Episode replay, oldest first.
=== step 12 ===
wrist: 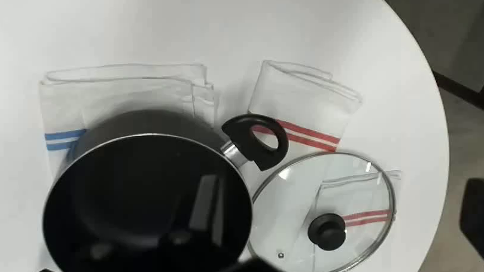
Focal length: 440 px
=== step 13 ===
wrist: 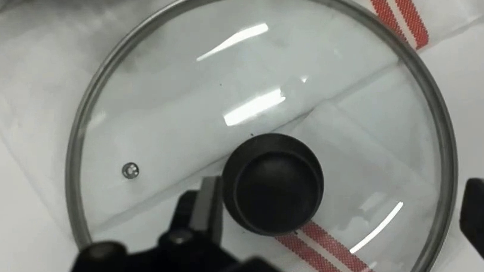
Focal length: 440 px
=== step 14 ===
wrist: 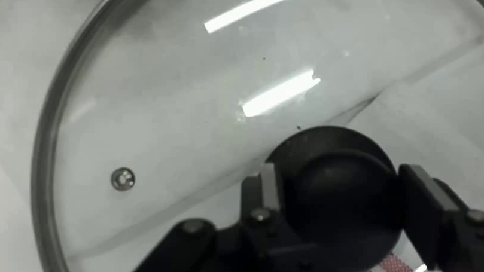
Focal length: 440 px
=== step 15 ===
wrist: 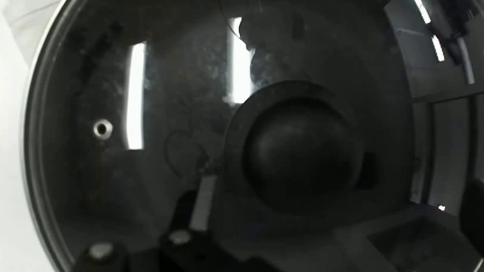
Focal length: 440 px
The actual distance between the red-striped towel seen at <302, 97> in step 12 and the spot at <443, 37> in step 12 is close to one hundred nineteen centimetres.
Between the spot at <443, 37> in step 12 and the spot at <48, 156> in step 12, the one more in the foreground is the spot at <48, 156> in step 12.
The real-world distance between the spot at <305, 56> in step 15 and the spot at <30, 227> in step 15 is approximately twenty-four centimetres.
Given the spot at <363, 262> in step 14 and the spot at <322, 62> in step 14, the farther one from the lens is the spot at <322, 62> in step 14.
